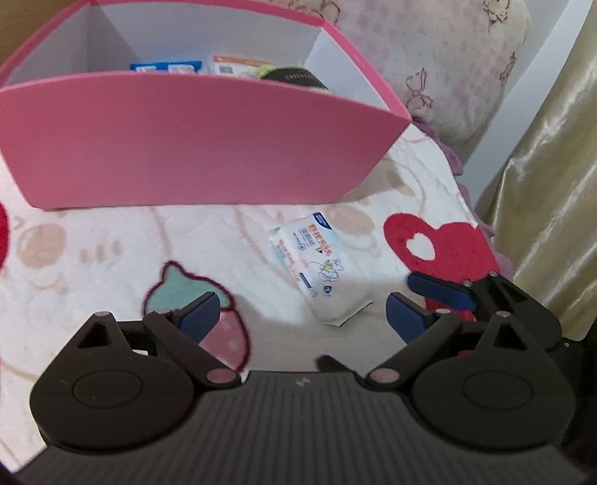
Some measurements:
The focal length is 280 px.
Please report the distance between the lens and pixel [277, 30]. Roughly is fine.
0.27 metres
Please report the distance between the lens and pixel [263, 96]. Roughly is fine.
0.13 metres
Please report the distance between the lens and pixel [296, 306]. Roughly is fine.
0.19 metres
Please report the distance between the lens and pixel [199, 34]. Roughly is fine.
0.24 metres
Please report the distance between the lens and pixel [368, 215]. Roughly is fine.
0.27 metres
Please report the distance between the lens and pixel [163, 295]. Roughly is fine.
0.16 metres
